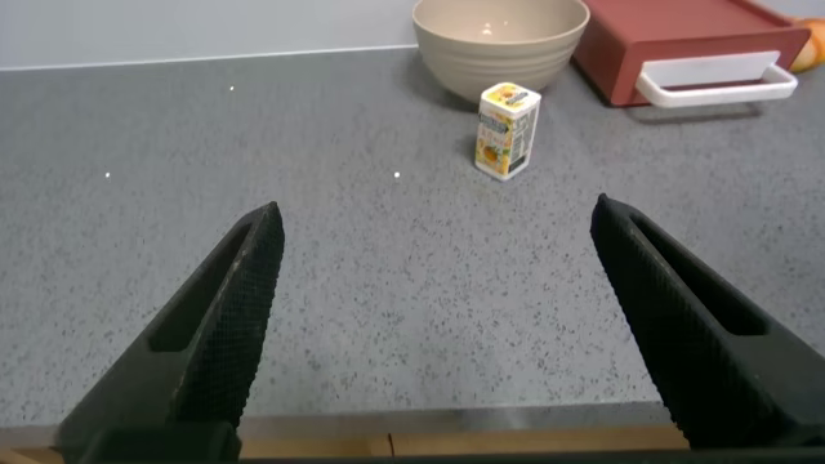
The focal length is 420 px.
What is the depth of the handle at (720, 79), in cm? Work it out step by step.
Physical size ≈ 15.6 cm
Edge pixels: (636, 86), (789, 74)
Size in pixels = √((789 - 636)² + (86 - 74)²) = 153 px
Distance = focal length × physical size / size in pixels = 420 × 15.6 / 153 = 42.8 cm
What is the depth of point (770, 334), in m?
0.071
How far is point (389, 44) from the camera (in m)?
0.653
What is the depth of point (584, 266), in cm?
33.2
